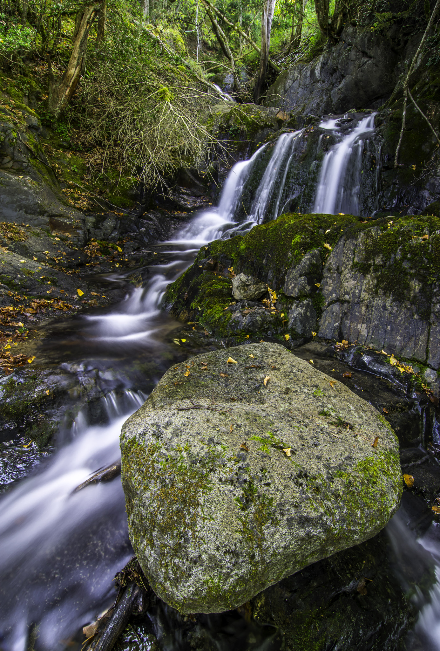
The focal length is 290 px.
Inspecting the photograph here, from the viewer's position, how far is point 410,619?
1.88 meters

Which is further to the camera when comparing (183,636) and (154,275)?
(154,275)

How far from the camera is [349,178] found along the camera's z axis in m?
7.37

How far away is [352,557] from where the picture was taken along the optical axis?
77.8 inches

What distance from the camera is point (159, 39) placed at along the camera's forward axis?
27.2 feet

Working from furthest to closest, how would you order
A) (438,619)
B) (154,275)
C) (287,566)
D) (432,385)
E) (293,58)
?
(293,58) → (154,275) → (432,385) → (438,619) → (287,566)

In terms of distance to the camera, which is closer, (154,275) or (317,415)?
(317,415)

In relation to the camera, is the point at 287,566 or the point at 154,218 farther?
the point at 154,218

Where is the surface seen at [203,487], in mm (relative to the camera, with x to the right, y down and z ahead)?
(-92, 899, 1618)

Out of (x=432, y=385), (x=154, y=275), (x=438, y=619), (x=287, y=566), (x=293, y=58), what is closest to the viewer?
(x=287, y=566)

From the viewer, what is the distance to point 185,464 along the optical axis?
5.65 ft

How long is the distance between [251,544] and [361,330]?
10.2 feet

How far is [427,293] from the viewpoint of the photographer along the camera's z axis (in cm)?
343

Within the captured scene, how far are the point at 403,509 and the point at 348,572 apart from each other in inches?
32.4

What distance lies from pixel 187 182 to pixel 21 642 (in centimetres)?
1308

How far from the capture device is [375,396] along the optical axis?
127 inches

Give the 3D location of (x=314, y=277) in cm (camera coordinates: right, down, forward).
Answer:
(141, -71, 435)

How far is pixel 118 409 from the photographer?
11.7 ft

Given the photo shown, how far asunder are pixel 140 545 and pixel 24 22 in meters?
12.9

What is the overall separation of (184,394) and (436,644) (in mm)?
2267

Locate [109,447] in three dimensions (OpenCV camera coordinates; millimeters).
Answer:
(-1207, 1326, 3188)

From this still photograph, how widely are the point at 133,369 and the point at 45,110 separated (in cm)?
969

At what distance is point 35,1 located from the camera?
25.4 ft
